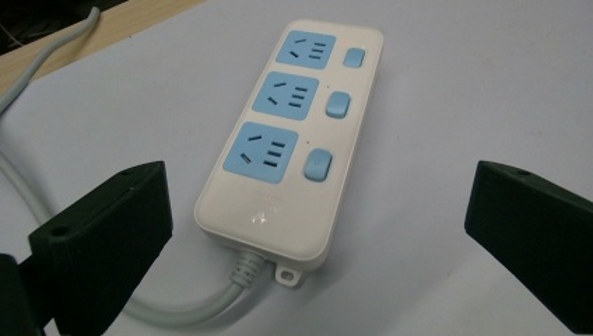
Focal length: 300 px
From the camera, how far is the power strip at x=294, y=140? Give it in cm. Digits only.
16.9
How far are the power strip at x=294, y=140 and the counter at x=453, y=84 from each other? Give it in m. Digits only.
0.131
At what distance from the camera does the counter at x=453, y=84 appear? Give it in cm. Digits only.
21.6
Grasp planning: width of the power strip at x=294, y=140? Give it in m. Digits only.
0.071
